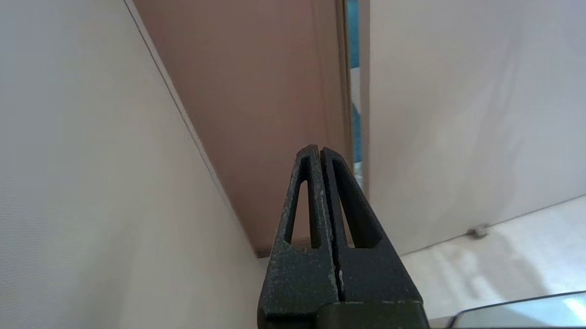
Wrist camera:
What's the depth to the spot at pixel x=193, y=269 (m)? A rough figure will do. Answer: Approximately 0.40m
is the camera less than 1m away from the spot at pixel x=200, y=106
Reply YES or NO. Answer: YES
